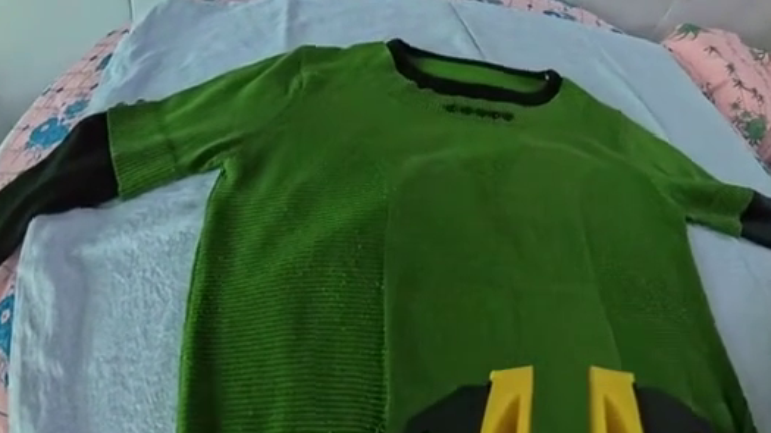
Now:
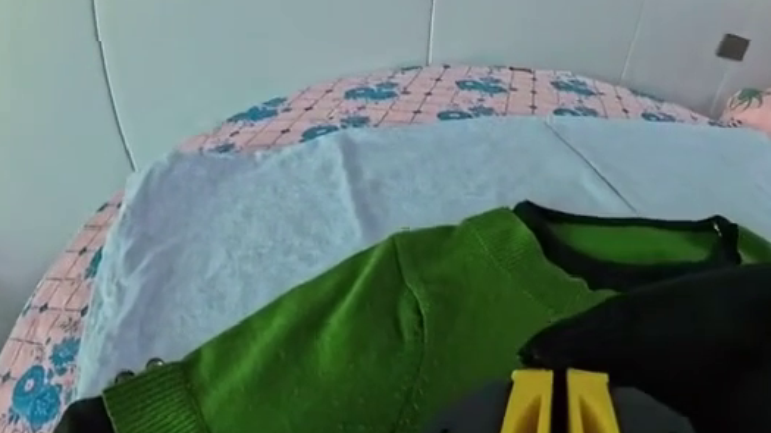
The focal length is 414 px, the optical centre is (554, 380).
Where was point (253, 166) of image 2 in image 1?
[226, 10]
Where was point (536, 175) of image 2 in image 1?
[419, 30]
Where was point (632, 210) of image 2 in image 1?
[481, 57]
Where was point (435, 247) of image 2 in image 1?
[326, 56]
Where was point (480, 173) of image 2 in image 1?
[379, 25]
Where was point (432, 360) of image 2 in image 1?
[299, 103]
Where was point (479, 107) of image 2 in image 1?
out of view
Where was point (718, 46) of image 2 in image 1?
out of view
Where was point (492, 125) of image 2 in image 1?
out of view
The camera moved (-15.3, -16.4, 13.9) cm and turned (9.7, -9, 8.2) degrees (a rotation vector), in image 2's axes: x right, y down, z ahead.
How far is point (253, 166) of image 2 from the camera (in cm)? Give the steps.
Match in image 1: (226, 10)
Lens distortion: too large to triangulate
Estimated depth ≈ 32.6 cm
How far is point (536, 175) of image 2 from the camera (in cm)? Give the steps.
Match in image 1: (419, 30)
Lens distortion: too large to triangulate
Estimated depth ≈ 39.6 cm
